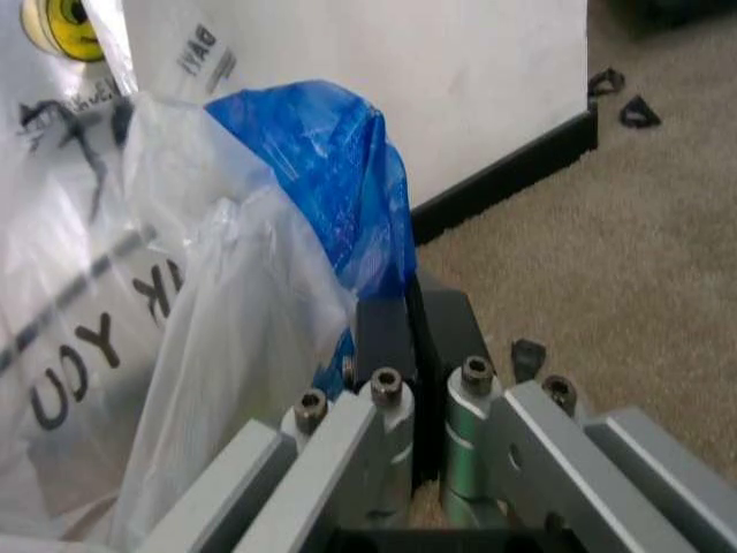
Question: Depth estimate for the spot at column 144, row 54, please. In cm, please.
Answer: Approx. 30.5 centimetres

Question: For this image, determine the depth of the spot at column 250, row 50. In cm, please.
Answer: Approx. 41.3 centimetres

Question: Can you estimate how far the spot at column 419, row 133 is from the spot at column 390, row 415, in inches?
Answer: Approx. 17.4 inches

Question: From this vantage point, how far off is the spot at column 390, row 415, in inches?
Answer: Approx. 3.4 inches

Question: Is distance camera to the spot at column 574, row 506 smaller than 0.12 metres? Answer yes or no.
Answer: Yes

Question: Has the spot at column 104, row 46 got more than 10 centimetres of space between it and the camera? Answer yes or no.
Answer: Yes

